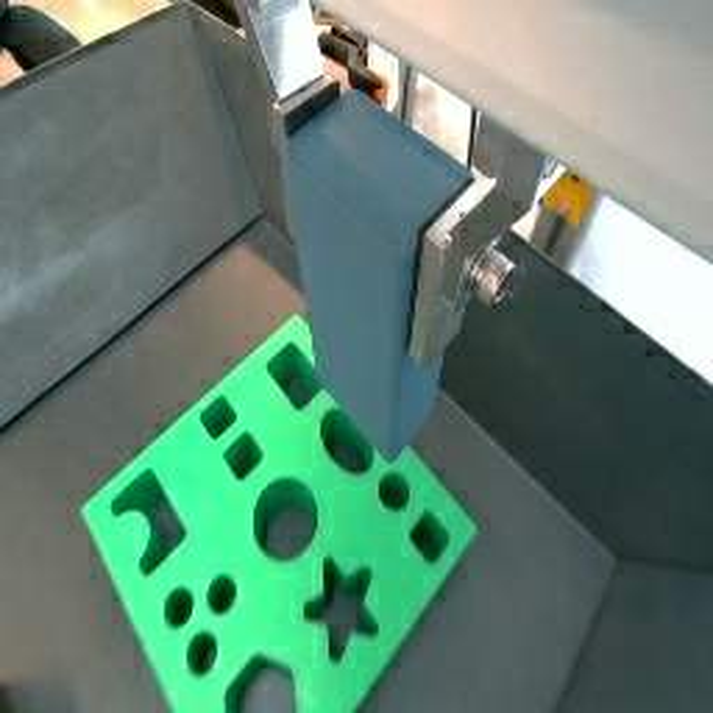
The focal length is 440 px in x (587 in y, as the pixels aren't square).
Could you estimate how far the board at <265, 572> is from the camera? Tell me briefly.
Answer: The depth is 13.1 inches.
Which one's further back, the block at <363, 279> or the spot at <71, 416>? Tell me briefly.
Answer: The spot at <71, 416> lies farther out.
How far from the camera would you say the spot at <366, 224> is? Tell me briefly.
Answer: That's 4.7 inches.
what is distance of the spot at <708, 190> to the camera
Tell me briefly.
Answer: Maybe 2.3 inches.
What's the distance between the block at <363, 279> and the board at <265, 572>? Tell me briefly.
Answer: About 10.0 inches, straight-line.
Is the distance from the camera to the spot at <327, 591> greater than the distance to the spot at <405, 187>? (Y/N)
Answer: Y.
